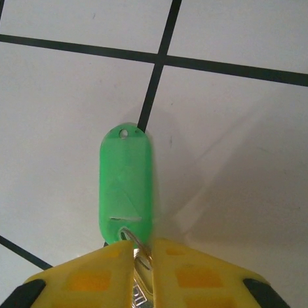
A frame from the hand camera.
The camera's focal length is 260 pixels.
In this picture, how far from the camera is the key located at column 124, row 184 (m)?
0.100 meters
Quick one: depth of pixel column 10, row 31 (m)?
0.131 meters
How far back from the lens is pixel column 4, row 93 (m)?
0.130 meters
